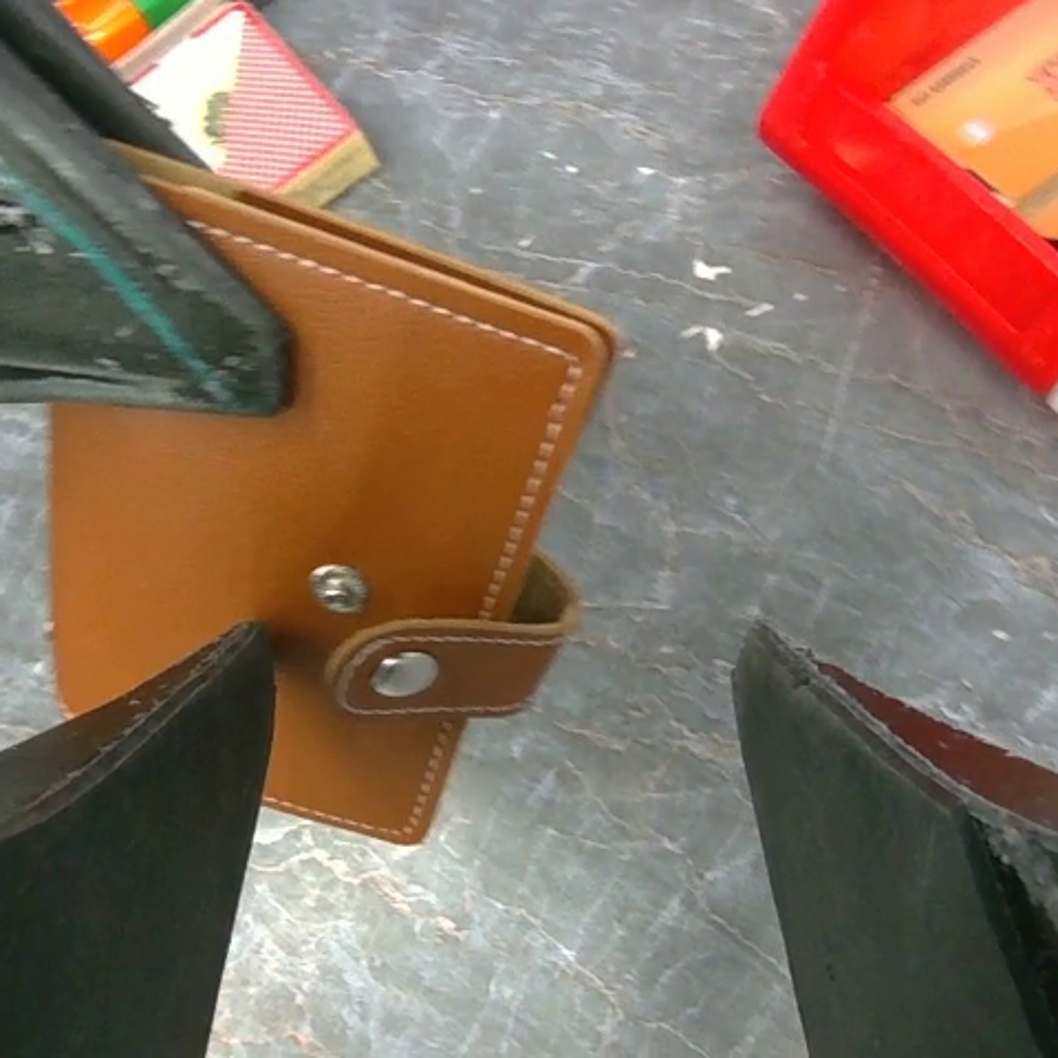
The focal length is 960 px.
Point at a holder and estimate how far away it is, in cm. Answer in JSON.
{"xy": [247, 472], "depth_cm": 13.5}
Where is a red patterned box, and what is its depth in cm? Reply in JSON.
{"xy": [247, 100], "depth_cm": 35.0}
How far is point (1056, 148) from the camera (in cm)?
28.8
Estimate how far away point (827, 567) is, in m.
0.274
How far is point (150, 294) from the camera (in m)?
0.118
